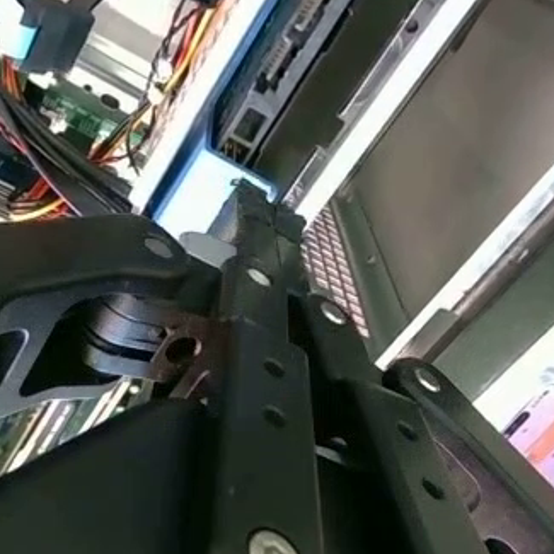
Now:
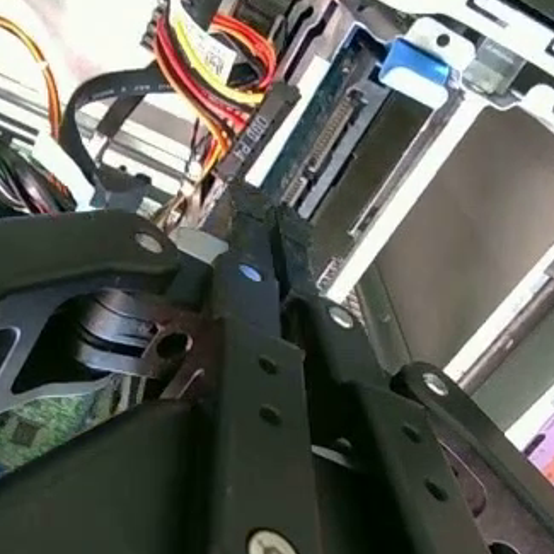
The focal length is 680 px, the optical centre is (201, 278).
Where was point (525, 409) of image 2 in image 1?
[535, 340]
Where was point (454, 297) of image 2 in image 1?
[451, 228]
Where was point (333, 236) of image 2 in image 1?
[318, 121]
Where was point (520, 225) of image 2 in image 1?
[533, 140]
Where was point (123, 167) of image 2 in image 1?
[88, 87]
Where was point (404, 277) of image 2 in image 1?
[394, 214]
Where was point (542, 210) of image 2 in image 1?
out of view
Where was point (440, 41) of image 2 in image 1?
out of view
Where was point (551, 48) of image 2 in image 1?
out of view
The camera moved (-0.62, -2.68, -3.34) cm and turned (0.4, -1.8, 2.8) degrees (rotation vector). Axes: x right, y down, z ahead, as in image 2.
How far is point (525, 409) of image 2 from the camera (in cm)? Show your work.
Match in image 1: (535, 340)
Lens distortion: small
Without the rotation = (535, 340) rotated by (-0.4, 1.8, -2.8) degrees = (565, 329)
Parallax in y = 329 - 409 = -80 px
Pixels from centre = 329 - 278 = 51 px
Depth = (focal length * move down - pixels from centre * move ahead) / parallax = (680 * (-2.68) - 51 * (-3.34)) / (-80) = (-1822.4 - (-170.34)) / (-80) = -1652.06 / (-80) = 20.7 cm
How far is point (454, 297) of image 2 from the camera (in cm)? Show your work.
Match in image 1: (451, 228)
Lens distortion: small
Without the rotation = (451, 228) rotated by (-0.4, 1.8, -2.8) degrees = (473, 219)
Parallax in y = 219 - 297 = -78 px
Pixels from centre = 219 - 278 = -59 px
Depth = (focal length * move down - pixels from centre * move ahead) / parallax = (680 * (-2.68) - (-59) * (-3.34)) / (-78) = (-1822.4 - 197.06) / (-78) = -2019.46 / (-78) = 25.9 cm
